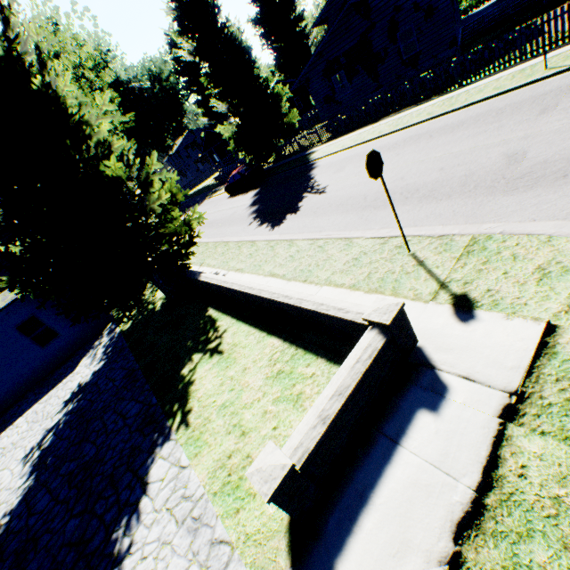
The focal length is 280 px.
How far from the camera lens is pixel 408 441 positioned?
346 centimetres

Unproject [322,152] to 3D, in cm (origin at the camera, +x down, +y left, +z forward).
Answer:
(-894, -256, 1927)

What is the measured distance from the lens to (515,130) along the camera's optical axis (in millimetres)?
8125

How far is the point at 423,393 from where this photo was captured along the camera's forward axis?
381 centimetres

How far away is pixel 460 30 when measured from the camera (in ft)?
75.5

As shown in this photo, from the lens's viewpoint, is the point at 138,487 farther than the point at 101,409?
No

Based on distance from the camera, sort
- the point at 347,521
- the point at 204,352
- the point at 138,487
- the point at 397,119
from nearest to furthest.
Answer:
the point at 347,521 → the point at 138,487 → the point at 204,352 → the point at 397,119

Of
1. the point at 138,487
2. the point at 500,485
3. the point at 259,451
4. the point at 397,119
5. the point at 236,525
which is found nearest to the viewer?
the point at 500,485

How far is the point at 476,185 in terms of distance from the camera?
23.1 feet

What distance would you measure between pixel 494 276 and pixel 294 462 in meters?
4.17

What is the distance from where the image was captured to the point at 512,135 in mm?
7973

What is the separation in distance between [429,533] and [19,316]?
16931 mm

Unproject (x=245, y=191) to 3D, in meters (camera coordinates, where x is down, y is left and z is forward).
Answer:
(-7.89, 3.36, 24.17)

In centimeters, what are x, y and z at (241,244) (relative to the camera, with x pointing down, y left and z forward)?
(-185, 197, 1302)

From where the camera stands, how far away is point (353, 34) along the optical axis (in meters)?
19.9

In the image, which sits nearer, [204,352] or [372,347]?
[372,347]

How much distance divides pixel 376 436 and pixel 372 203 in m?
7.52

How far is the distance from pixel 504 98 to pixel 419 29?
12719mm

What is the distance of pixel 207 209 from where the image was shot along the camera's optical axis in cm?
2755

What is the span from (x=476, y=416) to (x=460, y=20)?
42.4 m

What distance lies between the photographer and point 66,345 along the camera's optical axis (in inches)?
555

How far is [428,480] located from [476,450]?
0.60 metres
